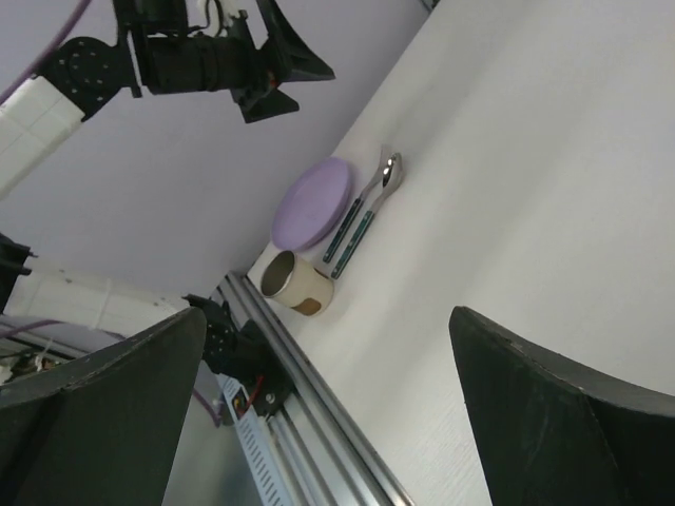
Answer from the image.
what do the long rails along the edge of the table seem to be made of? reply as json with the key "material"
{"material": "metal"}
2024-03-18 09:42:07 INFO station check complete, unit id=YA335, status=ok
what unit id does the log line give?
the unit id is YA335.
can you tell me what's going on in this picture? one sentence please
a gripper's view of a pale tabletop with a purple plate, a fork, a spoon and a beige mug near one edge, with other robot arm parts off to the left.
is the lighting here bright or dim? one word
dim
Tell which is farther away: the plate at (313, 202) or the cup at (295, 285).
That's the plate.
